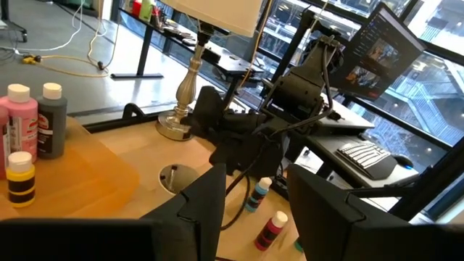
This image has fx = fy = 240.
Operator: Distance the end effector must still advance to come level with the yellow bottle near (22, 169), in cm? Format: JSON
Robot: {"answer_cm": 22.2}
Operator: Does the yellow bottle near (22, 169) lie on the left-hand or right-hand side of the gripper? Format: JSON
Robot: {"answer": "left"}
